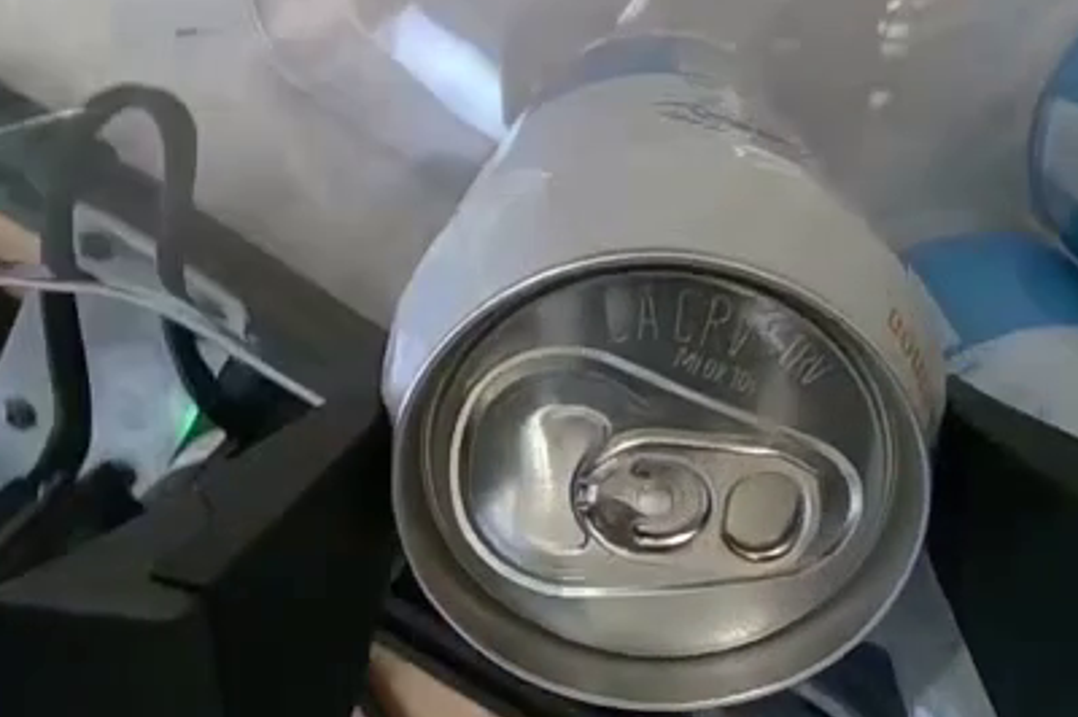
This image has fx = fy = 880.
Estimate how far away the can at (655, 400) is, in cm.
8.6
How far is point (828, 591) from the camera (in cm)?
8.5
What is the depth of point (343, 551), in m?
0.083
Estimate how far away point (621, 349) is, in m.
0.078
